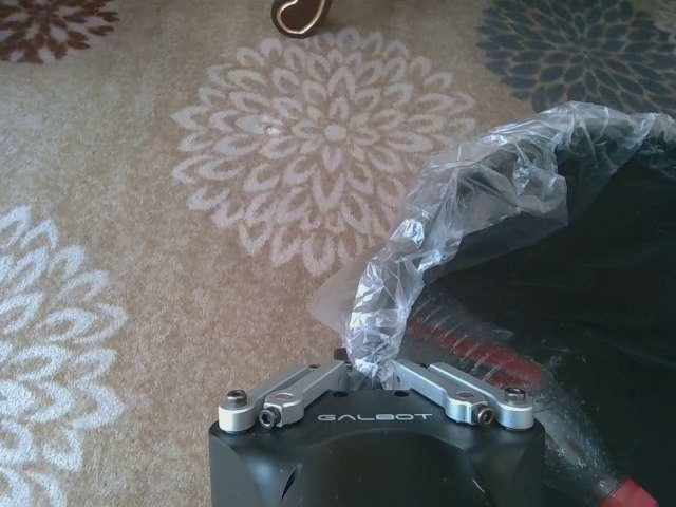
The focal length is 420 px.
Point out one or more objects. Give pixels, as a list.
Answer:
- small round black trash bin (592, 306)
- clear plastic liner (465, 211)

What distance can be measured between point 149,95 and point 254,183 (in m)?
0.216

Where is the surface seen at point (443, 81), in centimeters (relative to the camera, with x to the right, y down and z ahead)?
(16.2, -28.1, 65.2)

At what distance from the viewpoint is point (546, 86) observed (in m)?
0.666

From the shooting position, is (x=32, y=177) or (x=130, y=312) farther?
(x=32, y=177)

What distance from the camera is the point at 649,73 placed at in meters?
0.696

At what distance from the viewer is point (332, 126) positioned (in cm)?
59.9

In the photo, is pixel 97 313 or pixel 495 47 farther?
pixel 495 47

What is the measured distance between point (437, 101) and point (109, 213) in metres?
0.490

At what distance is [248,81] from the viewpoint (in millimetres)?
621

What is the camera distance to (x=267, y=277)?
49.9 centimetres

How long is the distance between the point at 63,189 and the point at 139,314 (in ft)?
0.668

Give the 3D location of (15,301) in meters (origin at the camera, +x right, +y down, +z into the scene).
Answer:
(-0.365, 0.046, 0.463)

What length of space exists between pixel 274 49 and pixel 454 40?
301mm

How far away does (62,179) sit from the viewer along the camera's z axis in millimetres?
531

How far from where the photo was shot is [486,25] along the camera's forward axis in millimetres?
713

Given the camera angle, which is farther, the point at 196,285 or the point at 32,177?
the point at 32,177

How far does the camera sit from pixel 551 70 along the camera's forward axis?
682mm
